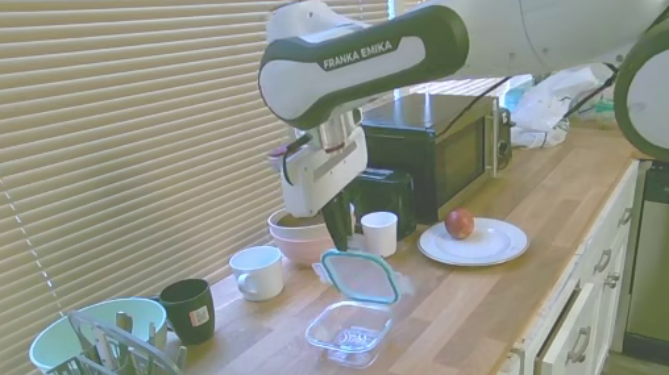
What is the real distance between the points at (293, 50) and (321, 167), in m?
0.203
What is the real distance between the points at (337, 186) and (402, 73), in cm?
29.4
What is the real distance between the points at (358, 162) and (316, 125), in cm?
23.6
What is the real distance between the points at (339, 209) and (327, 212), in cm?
1.9
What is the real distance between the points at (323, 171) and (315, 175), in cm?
2.1
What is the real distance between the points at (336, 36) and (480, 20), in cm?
19.7
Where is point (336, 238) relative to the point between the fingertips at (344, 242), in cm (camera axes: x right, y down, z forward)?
-1.1, -0.6, -1.1
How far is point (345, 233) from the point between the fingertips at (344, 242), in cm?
2.5
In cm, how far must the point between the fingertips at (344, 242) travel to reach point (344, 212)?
5.4
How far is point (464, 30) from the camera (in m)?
0.460
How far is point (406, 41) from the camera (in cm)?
47.6
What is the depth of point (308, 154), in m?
0.690
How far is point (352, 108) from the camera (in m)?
0.618
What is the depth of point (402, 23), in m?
0.472
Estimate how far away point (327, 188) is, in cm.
73.3
